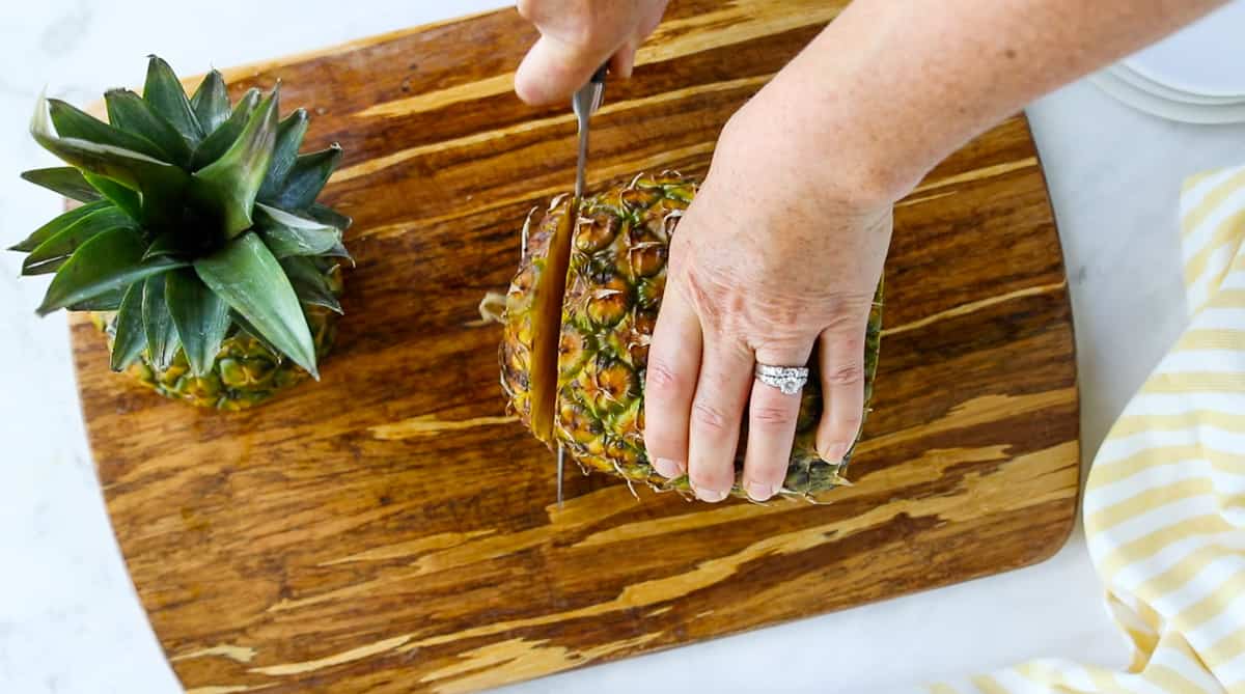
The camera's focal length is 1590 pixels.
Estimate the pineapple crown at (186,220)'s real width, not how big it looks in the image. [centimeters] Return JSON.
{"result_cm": 14.3}
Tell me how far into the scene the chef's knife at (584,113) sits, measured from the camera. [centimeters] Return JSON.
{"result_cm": 73.6}
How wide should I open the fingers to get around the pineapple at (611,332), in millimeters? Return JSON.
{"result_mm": 125}
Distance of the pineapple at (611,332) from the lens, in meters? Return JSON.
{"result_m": 0.685}
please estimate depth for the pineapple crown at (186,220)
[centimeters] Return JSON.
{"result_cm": 65.1}
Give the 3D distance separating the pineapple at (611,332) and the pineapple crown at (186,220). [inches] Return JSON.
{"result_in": 7.2}
